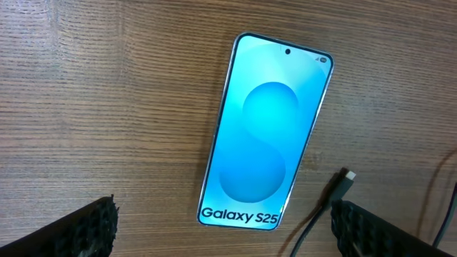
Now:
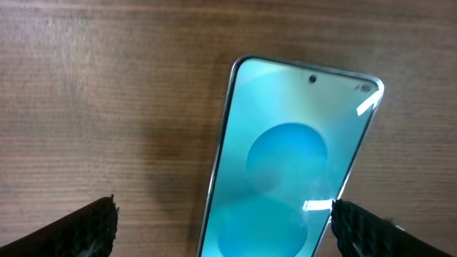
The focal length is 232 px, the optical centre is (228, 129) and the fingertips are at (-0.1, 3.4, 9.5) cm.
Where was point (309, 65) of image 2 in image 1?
[285, 41]
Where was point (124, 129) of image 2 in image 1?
[155, 83]
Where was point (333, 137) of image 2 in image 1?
[302, 94]
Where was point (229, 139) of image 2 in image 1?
[231, 91]
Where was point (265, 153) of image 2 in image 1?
[256, 103]
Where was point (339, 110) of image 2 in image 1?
[305, 74]
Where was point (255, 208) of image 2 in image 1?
[248, 147]
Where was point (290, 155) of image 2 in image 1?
[273, 106]
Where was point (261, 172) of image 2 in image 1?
[253, 118]
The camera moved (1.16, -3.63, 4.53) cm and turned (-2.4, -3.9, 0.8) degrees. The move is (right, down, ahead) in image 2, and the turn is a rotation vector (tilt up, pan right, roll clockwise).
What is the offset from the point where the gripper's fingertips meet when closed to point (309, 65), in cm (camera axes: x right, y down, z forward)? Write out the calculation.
In image 1: (285, 41)
Lens distortion: small
With the camera's turn undone = (285, 41) rotated by (2.4, 3.9, -0.8) degrees = (302, 27)
Disparity in y = 27 - 65 = -38 px
Pixels from centre = 27 - 129 = -102 px
Depth = (focal length * move down - pixels from centre * move ahead) / disparity = (232 * (-3.63) - (-102) * 4.53) / (-38) = (-842.16 - (-462.06)) / (-38) = -380.1 / (-38) = 10.0 cm
Right of the camera = (x - centre x) * depth / focal length = (309 - 228) * 10.0 / 232 = 3.5 cm
Down from the camera = (y - centre y) * depth / focal length = (65 - 129) * 10.0 / 232 = -2.8 cm
From the fingertips = (right, down, depth) - fingertips = (3.5, -2.8, 10.0) - (-0.1, 3.4, 9.5) = (3.6, -6.2, 0.5) cm
Between the fingers? no
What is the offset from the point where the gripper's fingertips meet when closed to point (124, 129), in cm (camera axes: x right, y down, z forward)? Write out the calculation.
In image 1: (155, 83)
Lens distortion: small
With the camera's turn undone = (155, 83) rotated by (2.4, 3.9, -0.8) degrees = (171, 75)
Disparity in y = 75 - 129 = -54 px
Pixels from centre = 75 - 129 = -54 px
Depth = (focal length * move down - pixels from centre * move ahead) / disparity = (232 * (-3.63) - (-54) * 4.53) / (-54) = (-842.16 - (-244.62)) / (-54) = -597.54 / (-54) = 11.1 cm
Right of the camera = (x - centre x) * depth / focal length = (124 - 228) * 11.1 / 232 = -5.0 cm
Down from the camera = (y - centre y) * depth / focal length = (129 - 129) * 11.1 / 232 = 0.0 cm
From the fingertips = (right, down, depth) - fingertips = (-5.0, 0.0, 11.1) - (-0.1, 3.4, 9.5) = (-4.9, -3.4, 1.6) cm
Between the fingers? no
